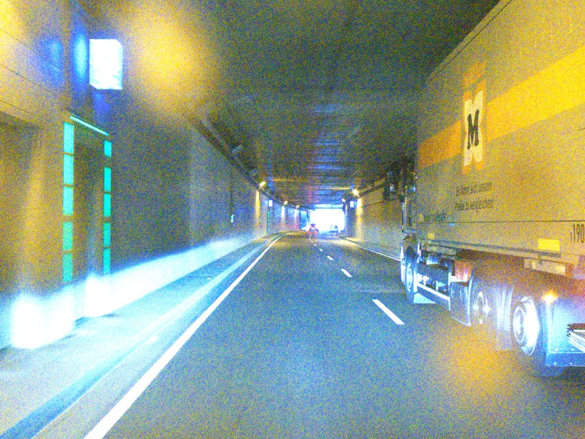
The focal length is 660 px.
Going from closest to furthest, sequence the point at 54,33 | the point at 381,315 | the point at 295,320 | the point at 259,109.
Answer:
1. the point at 54,33
2. the point at 295,320
3. the point at 381,315
4. the point at 259,109

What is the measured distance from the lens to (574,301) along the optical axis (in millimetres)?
6209

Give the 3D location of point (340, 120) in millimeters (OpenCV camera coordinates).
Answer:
(1551, -3022, 21261)

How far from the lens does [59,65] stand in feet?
23.7

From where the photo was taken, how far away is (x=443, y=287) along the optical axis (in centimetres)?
1088

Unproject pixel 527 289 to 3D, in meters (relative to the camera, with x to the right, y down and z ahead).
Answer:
(2.46, 0.70, 6.89)

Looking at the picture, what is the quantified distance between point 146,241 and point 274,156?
2158 cm

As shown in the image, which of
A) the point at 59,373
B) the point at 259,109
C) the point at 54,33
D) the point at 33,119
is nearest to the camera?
the point at 59,373

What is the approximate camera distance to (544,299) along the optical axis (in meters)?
6.47

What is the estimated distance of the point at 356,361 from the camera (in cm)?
742

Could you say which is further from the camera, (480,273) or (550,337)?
(480,273)

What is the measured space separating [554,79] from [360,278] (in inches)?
501

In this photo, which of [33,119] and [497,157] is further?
[497,157]

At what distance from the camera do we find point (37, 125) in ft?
22.1

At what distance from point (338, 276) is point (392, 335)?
10129 mm

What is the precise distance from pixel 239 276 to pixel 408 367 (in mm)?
11457

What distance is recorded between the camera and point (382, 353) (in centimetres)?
779

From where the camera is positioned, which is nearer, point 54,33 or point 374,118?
point 54,33

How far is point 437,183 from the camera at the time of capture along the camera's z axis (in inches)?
418

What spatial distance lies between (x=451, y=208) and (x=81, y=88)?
5.39 m

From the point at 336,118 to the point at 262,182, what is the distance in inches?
1205

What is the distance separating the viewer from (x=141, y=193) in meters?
11.3

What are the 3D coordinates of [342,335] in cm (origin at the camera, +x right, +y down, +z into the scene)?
(69, 152, 913)
